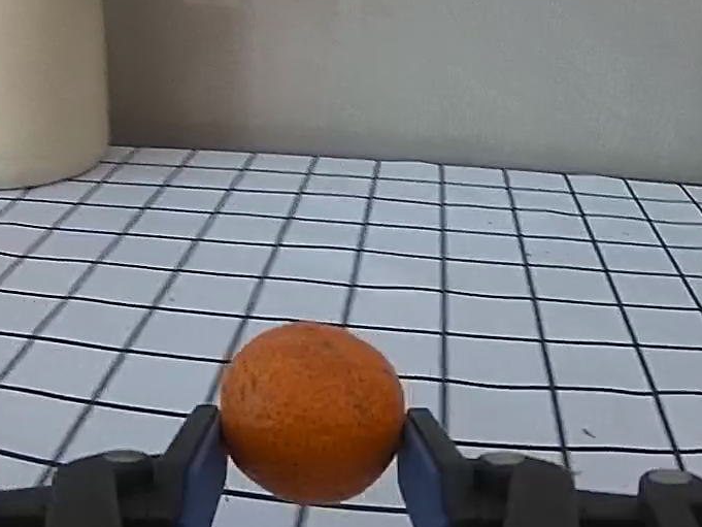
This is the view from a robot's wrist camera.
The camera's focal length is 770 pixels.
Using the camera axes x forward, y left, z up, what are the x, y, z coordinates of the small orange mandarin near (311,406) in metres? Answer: (0.132, 0.000, -0.028)
